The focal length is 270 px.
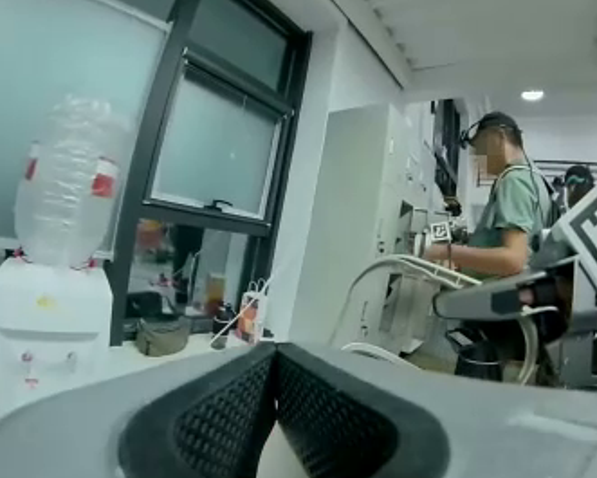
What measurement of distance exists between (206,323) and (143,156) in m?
1.049

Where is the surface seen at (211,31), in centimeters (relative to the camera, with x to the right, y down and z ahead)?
(-51.7, -126.6, 133.7)

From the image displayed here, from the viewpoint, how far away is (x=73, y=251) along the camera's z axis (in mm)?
564

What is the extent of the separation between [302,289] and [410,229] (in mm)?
826

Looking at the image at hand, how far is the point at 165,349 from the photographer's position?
1181mm

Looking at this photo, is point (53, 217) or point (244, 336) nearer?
point (53, 217)

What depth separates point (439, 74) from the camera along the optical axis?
2.349 metres

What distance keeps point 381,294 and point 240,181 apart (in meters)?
1.087

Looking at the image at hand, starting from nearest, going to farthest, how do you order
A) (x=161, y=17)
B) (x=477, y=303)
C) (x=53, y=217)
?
(x=477, y=303), (x=53, y=217), (x=161, y=17)

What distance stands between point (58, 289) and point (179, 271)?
1118 mm

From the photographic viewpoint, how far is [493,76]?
6.646ft

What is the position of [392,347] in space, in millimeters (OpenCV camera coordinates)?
(671, 779, 1874)

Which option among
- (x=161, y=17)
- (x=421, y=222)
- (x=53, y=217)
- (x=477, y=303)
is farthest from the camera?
(x=421, y=222)

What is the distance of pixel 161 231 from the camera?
1464 mm

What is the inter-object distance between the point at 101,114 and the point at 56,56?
77.3 cm

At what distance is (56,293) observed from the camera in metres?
0.506

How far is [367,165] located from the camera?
144.7 cm

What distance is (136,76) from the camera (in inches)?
41.14

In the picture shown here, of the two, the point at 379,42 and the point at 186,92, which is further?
the point at 379,42

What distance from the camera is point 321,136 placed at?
1653mm

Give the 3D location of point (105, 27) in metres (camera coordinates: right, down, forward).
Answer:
(-0.900, -0.981, 0.874)

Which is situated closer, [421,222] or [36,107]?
[36,107]

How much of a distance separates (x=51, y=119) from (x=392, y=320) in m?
1.976
